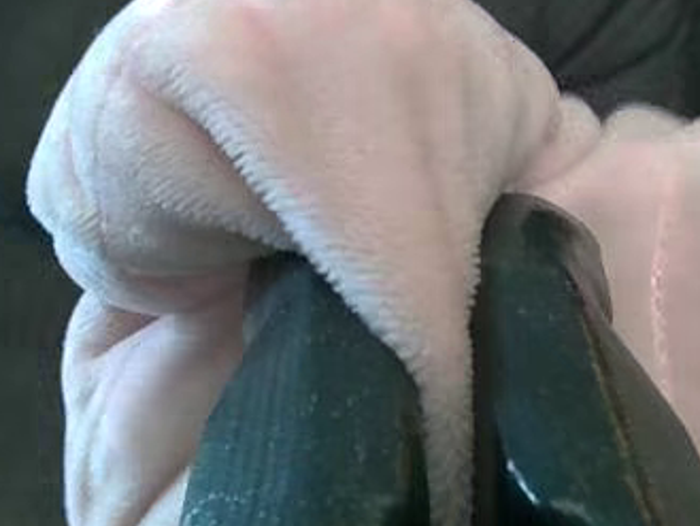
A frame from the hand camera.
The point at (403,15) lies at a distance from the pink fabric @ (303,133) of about eighteen millimetres.
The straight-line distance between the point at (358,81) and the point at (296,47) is six millimetres.
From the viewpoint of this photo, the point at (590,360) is sixty-two millimetres away.
